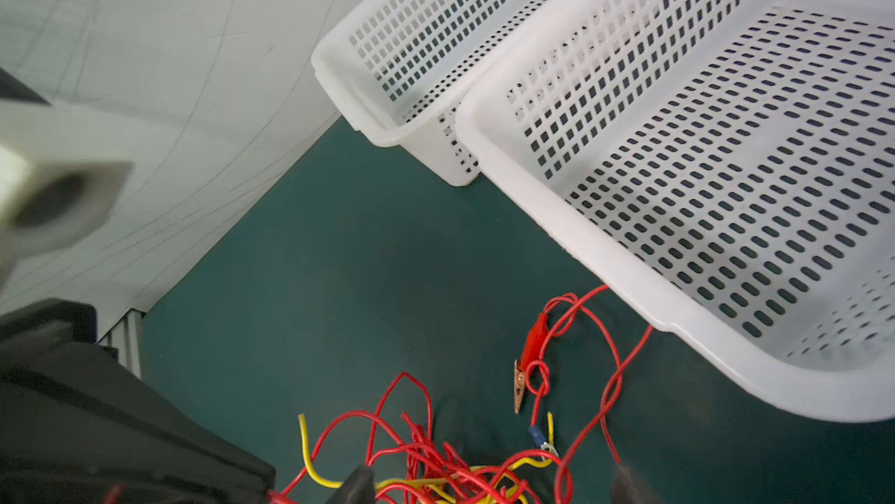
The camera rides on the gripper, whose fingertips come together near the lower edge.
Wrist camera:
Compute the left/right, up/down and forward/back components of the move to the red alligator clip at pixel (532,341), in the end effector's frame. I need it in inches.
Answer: right 1.4 in, down 2.5 in, forward 5.9 in
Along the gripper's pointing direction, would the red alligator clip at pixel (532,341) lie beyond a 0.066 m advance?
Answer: yes
